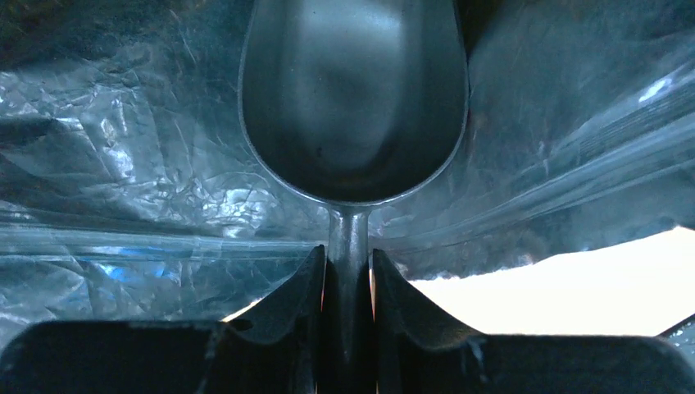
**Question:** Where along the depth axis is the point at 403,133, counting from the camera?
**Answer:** Seen from the camera, the point at 403,133 lies at a depth of 6.5 inches.

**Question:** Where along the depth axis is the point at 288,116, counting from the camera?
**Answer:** Seen from the camera, the point at 288,116 lies at a depth of 6.4 inches.

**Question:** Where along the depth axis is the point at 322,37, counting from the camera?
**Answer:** Seen from the camera, the point at 322,37 lies at a depth of 6.8 inches.

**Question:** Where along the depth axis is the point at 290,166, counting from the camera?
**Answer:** Seen from the camera, the point at 290,166 lies at a depth of 5.9 inches.

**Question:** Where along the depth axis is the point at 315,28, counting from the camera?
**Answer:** Seen from the camera, the point at 315,28 lies at a depth of 6.7 inches.

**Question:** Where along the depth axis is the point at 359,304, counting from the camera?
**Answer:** Seen from the camera, the point at 359,304 lies at a depth of 4.4 inches.

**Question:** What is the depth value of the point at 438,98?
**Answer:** The camera is separated from the point at 438,98 by 6.2 inches.

